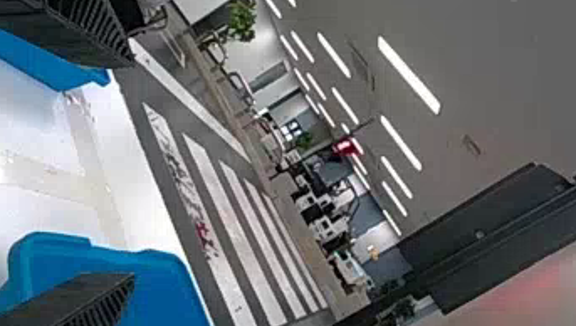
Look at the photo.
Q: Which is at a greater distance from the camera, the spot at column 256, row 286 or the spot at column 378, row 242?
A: It's the spot at column 378, row 242.
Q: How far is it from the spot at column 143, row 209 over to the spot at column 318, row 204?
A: I get 29.6 feet.
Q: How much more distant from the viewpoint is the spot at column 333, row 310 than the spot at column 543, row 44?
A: By about 13.3 feet.
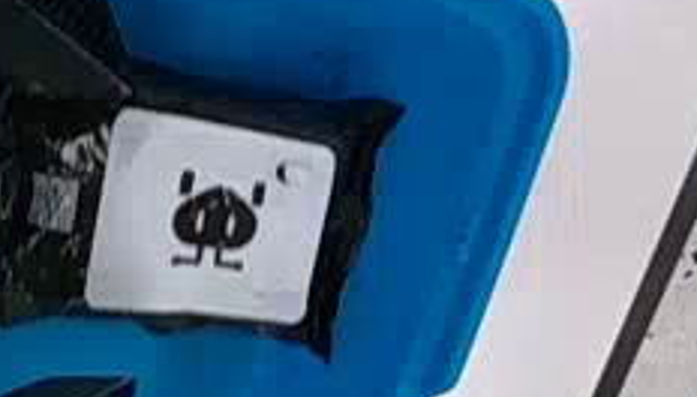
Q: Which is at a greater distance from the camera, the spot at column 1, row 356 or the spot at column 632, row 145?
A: It's the spot at column 632, row 145.
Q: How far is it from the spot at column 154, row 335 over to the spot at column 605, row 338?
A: I get 0.8 feet.
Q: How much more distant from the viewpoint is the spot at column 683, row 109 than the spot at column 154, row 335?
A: By about 0.3 feet.
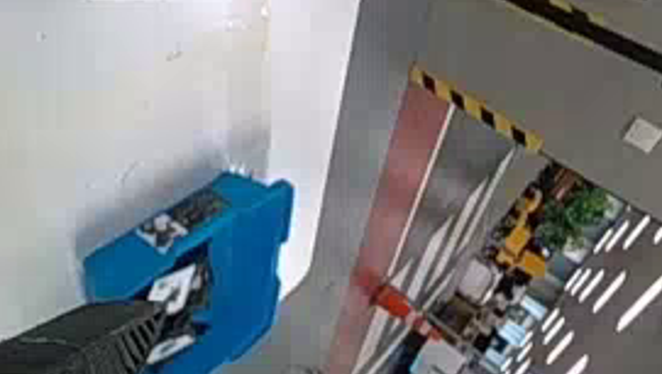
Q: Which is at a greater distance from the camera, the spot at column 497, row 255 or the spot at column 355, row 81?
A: It's the spot at column 497, row 255.
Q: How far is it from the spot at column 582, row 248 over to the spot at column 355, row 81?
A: I get 29.5 feet.
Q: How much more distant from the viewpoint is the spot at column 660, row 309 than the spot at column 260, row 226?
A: By about 16.6 feet.
